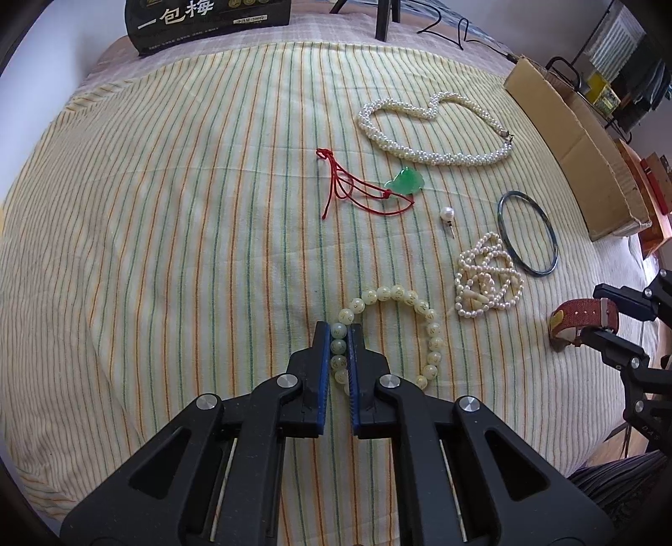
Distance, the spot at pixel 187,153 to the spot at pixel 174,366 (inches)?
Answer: About 5.1 in
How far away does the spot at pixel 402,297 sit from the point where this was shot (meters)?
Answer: About 0.128 m
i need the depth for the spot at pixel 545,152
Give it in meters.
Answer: About 0.203 m
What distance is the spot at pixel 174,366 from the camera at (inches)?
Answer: About 4.0 in
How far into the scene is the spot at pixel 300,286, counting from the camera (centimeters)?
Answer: About 12.4 cm
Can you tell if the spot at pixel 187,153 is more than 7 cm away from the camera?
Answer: Yep
